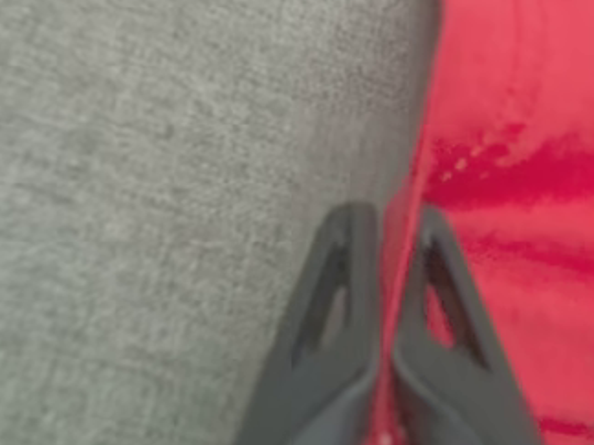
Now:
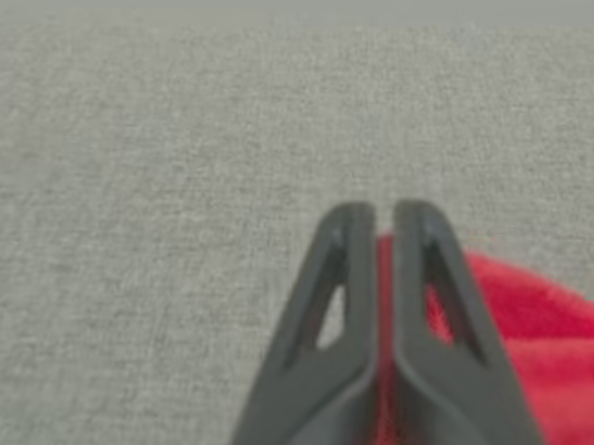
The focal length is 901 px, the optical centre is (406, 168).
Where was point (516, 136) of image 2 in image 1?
out of view
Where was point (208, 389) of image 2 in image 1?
out of view
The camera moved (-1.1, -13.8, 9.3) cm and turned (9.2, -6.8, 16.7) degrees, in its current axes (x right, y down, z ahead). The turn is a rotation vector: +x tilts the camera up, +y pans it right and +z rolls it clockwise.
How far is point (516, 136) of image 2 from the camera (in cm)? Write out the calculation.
Same point in image 1: out of view, so can't triangulate
Depth ≈ 24.4 cm
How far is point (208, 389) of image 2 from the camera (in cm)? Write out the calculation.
Same point in image 1: out of view, so can't triangulate
Depth ≈ 17.2 cm
